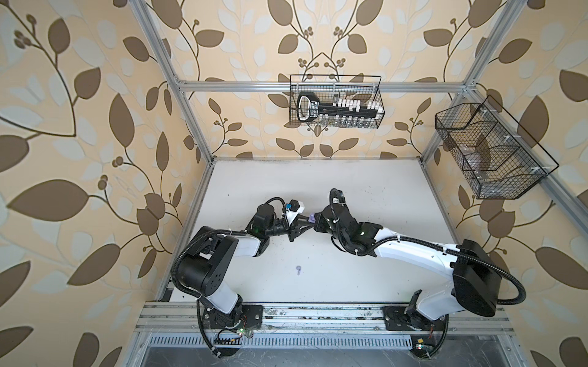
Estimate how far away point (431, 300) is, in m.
0.578
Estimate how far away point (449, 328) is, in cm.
72.9
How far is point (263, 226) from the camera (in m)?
0.716
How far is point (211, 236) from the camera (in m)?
0.537
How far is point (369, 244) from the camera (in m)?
0.562
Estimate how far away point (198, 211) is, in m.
1.050
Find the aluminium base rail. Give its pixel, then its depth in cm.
(475, 318), 76.4 cm
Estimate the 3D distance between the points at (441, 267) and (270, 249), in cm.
63.5
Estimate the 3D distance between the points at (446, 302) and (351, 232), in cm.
26.5
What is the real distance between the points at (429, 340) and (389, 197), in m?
0.551
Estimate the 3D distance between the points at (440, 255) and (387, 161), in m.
0.833
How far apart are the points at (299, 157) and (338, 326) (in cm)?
81.8
